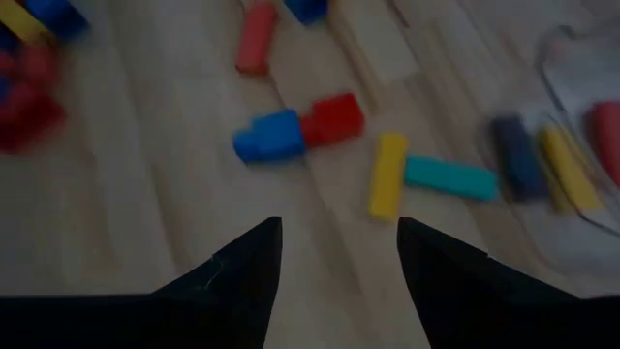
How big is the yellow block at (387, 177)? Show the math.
Physical size ≈ 7.4 cm
Opposite edges: (382, 219), (394, 133)
Apparent size = √((394 - 382)² + (219 - 133)²) = 87 px
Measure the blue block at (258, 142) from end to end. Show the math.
Physical size ≈ 5.7 cm
Opposite edges: (236, 150), (300, 129)
Apparent size = √((300 - 236)² + (150 - 129)²) = 67 px
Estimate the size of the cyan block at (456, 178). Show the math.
Physical size ≈ 7.6 cm
Opposite edges: (405, 168), (497, 187)
Apparent size = √((497 - 405)² + (187 - 168)²) = 94 px
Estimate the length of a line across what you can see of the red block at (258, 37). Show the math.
Physical size ≈ 2.7 cm
Opposite edges: (243, 35), (270, 40)
Apparent size = √((270 - 243)² + (40 - 35)²) = 27 px
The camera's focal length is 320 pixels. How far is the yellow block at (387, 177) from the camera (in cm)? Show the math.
Depth = focal length · physical size / apparent size = 320 · 7.4 / 87 = 27.2 cm
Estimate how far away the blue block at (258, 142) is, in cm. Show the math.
Depth = focal length · physical size / apparent size = 320 · 5.7 / 67 = 27.2 cm
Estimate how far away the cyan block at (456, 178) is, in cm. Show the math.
Depth = focal length · physical size / apparent size = 320 · 7.6 / 94 = 25.9 cm
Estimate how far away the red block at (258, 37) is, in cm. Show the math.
Depth = focal length · physical size / apparent size = 320 · 2.7 / 27 = 32.0 cm
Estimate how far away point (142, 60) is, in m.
0.319
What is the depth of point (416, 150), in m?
0.282
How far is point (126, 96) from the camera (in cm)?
30.9
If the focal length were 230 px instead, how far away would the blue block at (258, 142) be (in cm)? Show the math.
Depth = focal length · physical size / apparent size = 230 · 5.7 / 67 = 19.6 cm
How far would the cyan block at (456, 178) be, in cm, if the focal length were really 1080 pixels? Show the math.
Depth = focal length · physical size / apparent size = 1080 · 7.6 / 94 = 87.3 cm
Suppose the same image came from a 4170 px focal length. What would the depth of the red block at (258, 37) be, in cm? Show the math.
Depth = focal length · physical size / apparent size = 4170 · 2.7 / 27 = 417.0 cm
